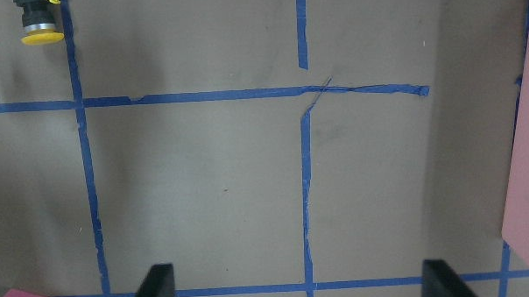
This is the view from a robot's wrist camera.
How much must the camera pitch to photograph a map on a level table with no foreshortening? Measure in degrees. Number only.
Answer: 16
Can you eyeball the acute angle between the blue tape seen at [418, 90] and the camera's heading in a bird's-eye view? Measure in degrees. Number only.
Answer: 89
